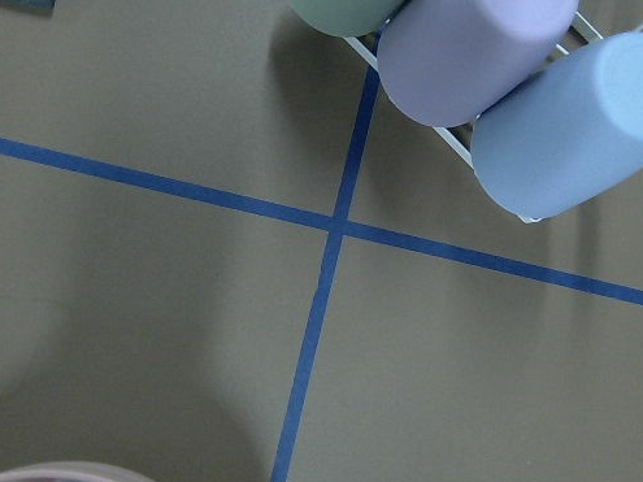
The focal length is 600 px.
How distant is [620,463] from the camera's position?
409 millimetres

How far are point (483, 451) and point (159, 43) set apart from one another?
34.9 cm

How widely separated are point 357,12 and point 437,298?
0.193 metres

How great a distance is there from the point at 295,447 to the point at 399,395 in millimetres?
76

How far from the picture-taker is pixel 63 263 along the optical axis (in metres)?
0.393

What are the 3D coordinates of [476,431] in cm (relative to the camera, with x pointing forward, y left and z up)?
(40.4, -10.4, -12.9)

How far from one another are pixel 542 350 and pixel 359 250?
14.4cm

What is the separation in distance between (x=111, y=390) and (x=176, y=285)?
0.253 feet

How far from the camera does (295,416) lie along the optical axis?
0.398 metres

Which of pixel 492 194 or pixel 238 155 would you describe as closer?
pixel 492 194

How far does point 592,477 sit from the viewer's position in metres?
0.408

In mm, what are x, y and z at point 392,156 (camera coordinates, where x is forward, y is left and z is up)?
(407, -49, 58)

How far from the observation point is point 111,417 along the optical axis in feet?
1.284

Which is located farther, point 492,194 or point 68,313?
point 68,313

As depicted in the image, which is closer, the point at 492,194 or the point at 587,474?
the point at 492,194

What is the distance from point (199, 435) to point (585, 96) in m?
0.303

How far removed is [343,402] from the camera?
400 mm

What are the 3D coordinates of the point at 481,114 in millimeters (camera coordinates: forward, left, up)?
(342, -92, 73)

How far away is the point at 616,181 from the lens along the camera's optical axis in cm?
28.6

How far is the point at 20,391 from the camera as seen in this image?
38.9 cm

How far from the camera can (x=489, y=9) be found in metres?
0.256
